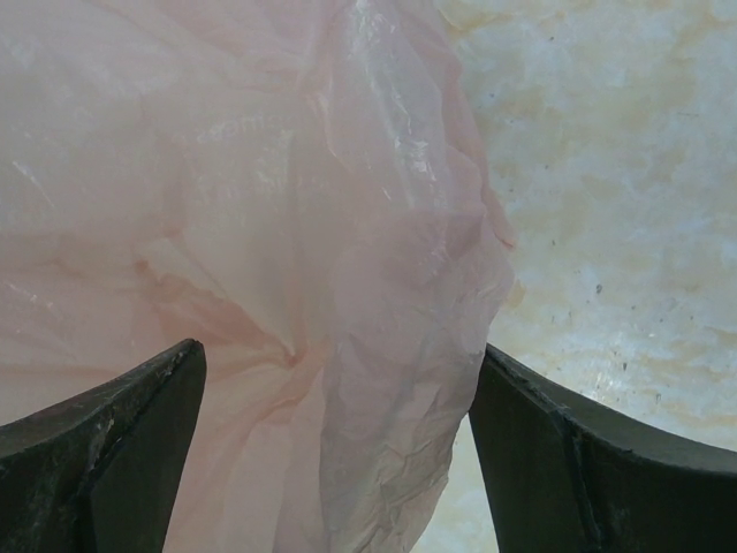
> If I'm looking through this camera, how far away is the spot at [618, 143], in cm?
35.2 cm
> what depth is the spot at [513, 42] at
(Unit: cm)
36.7 cm
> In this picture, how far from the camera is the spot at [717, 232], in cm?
33.9 cm
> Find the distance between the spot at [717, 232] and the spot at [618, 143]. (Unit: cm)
8.7 cm
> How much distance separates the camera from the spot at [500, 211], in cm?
37.2 cm
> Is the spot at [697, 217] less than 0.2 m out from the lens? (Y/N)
N
